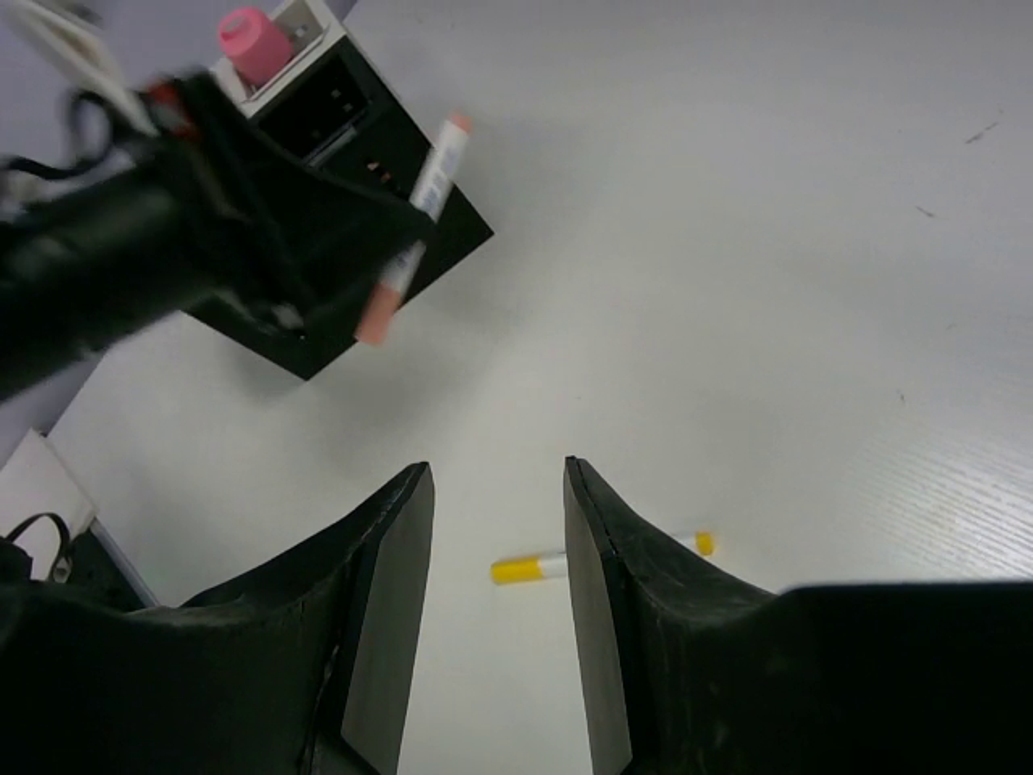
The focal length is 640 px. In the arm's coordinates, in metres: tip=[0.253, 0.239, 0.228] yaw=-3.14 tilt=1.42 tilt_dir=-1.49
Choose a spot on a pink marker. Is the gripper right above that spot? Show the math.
Pink marker: pixel (436, 178)
Going straight down, the gripper lands at: (696, 619)
Gap right in the picture ≈ -0.067 m
Gap up in the picture ≈ 0.190 m
Picture right, in the arm's axes = (cos(yaw), sin(yaw)) = (cos(-3.14), sin(-3.14)) = (-1.000, -0.002)
Picture up, in the arm's axes = (-sin(yaw), cos(yaw)) = (0.002, -1.000)
Move = gap right × picture right + gap up × picture up = -0.067 × (-1.000, -0.002) + 0.190 × (0.002, -1.000) = (0.067, -0.190) m
Goal = tip + move = (0.253, 0.239) + (0.067, -0.190) = (0.320, 0.049) m
Length of the move = √(0.067² + (-0.190)²) = 0.201 m
Lined up (within 0.02 m)? 0.201 ≥ 0.02, so no
